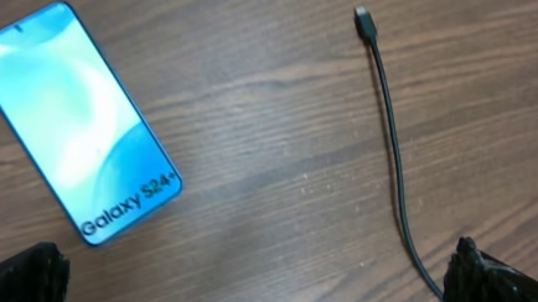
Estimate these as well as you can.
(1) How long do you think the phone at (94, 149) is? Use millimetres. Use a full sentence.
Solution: The longest visible dimension of the phone at (94, 149) is 157 millimetres.
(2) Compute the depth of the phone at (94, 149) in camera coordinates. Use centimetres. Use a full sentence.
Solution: The z-distance from the camera to the phone at (94, 149) is 27.0 centimetres.
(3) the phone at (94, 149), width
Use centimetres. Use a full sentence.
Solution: A gripper closing on the phone at (94, 149) needs an opening of about 7.3 centimetres.
